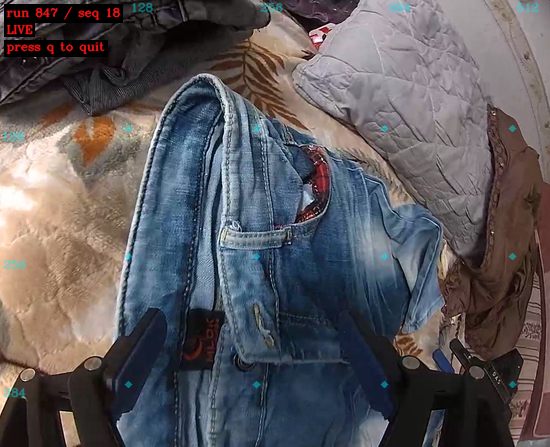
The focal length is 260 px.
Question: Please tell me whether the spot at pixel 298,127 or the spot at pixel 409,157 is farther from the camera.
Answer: The spot at pixel 409,157

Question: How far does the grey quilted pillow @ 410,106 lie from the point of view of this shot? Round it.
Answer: 30 cm

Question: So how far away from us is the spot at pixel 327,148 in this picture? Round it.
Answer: 31 cm

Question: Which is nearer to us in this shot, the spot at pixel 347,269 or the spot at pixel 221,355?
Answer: The spot at pixel 221,355

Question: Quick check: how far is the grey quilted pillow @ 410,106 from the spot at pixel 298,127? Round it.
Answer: 18 cm

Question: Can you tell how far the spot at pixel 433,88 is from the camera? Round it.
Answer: 31 cm

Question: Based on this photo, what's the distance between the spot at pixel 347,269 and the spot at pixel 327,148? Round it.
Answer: 15 cm

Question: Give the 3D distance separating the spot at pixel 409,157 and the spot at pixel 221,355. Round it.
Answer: 38 cm

